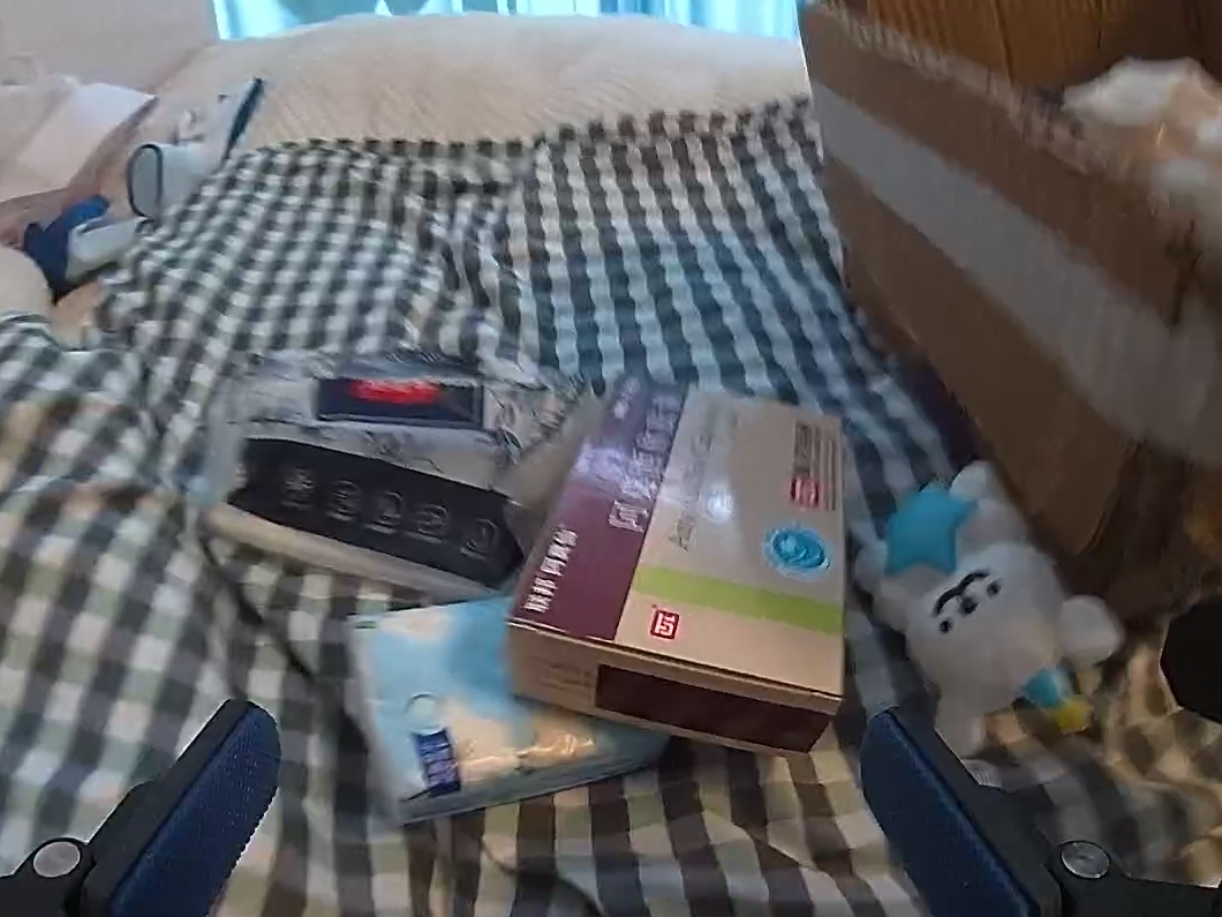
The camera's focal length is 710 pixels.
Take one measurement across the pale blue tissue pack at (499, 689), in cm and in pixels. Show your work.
Actual span ≈ 5.2 cm
Edges: (479, 598), (524, 799)
Span in the image = √((524 − 479)² + (799 − 598)²) = 206 px
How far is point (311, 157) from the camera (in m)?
0.387
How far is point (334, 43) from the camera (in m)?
0.519
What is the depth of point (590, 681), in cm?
15.1
